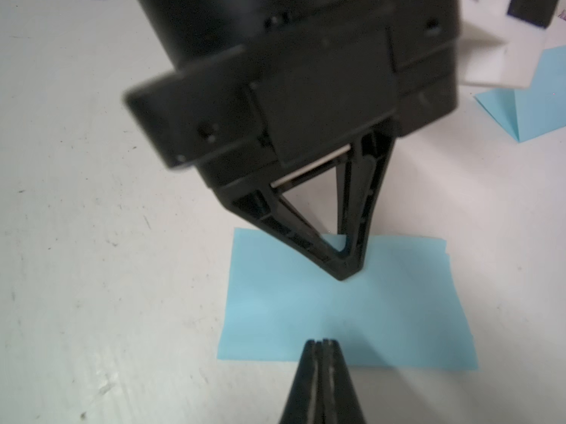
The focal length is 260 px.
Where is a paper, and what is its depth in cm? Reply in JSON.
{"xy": [391, 313], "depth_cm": 13.0}
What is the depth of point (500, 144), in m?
0.20
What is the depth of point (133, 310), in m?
0.12
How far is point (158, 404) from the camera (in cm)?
10.3
